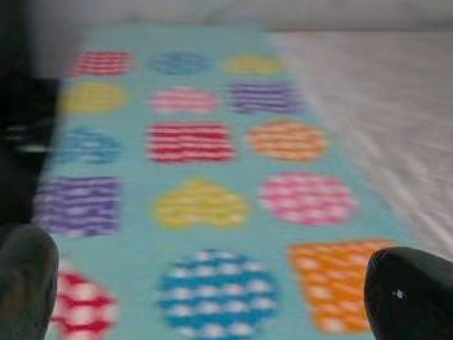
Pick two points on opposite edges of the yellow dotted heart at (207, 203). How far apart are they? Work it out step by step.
True size ≈ 12.3 cm
Opposite edges: (157, 203), (247, 203)
Size in pixels = 247 − 157 = 90 px
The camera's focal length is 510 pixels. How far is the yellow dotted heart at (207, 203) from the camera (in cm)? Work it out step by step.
Depth = focal length × true size / size in pixels = 510 × 12.3 / 90 = 69.7 cm
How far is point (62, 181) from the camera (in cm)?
74.2
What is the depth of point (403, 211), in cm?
70.6
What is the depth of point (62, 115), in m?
0.898
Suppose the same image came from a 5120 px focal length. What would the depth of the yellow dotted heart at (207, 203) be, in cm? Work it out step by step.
Depth = focal length × true size / size in pixels = 5120 × 12.3 / 90 = 699.7 cm
